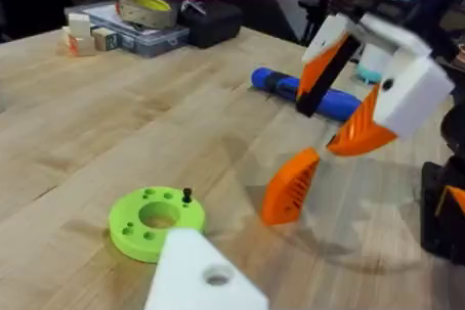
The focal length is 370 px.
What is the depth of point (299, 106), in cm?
38.7
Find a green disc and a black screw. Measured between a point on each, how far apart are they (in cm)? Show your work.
Green disc: at (151, 211), depth ~ 36.6 cm
Black screw: at (186, 189), depth ~ 37.2 cm
Offset across the image ~ 4.0 cm
Depth offset = 37.2 - 36.6 = 0.6 cm
Total distance = sqrt(offset across the image**2 + depth offset**2) = sqrt(4.0**2 + 0.6**2) = 4.0 cm
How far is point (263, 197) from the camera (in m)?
0.435
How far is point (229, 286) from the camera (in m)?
0.109
